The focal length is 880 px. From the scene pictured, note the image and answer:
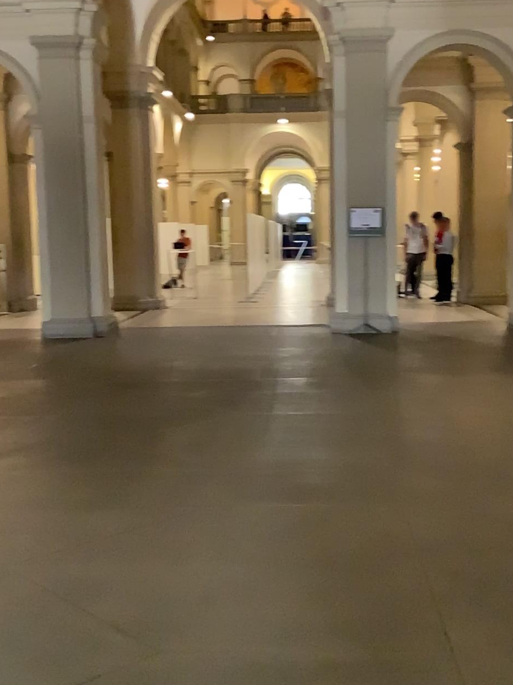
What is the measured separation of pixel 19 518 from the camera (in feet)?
14.9

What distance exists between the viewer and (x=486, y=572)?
3698 mm

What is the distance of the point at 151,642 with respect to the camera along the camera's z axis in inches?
123

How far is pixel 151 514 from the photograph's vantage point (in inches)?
179

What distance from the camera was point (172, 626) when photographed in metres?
3.26

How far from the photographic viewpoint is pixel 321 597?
3487 mm

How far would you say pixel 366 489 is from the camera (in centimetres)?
486

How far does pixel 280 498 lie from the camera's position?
15.6 ft

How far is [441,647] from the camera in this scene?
3.04m
